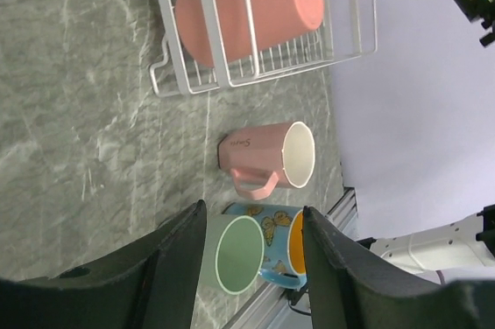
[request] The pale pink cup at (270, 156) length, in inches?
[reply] 5.0
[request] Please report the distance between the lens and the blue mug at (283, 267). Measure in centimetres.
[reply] 41.7
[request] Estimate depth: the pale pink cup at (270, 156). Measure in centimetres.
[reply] 40.0
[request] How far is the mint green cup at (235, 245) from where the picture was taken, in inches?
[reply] 14.7
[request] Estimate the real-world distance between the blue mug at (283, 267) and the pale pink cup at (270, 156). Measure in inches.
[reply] 5.4
